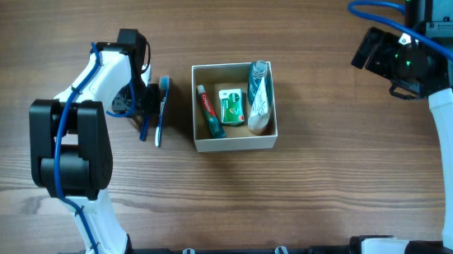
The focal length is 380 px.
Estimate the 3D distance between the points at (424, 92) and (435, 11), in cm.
10.1
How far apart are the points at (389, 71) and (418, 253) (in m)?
0.28
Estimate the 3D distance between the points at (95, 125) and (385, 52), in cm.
45.0
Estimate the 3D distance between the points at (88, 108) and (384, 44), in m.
0.45
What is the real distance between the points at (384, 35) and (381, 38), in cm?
0.5
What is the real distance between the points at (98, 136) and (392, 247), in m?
0.46
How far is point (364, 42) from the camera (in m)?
0.61
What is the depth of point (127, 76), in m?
0.66
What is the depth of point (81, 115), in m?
0.49
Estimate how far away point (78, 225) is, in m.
0.59
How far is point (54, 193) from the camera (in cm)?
52.0
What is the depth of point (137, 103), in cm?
81.2
